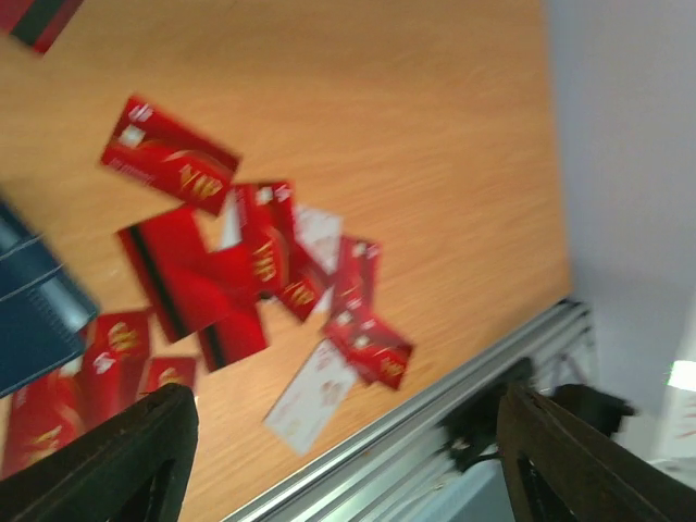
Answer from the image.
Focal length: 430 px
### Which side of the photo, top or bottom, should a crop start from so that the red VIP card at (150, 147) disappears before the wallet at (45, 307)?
top

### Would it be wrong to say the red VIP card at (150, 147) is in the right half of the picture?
yes

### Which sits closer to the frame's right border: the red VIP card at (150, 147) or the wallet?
the red VIP card

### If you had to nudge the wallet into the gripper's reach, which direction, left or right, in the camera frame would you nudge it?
right

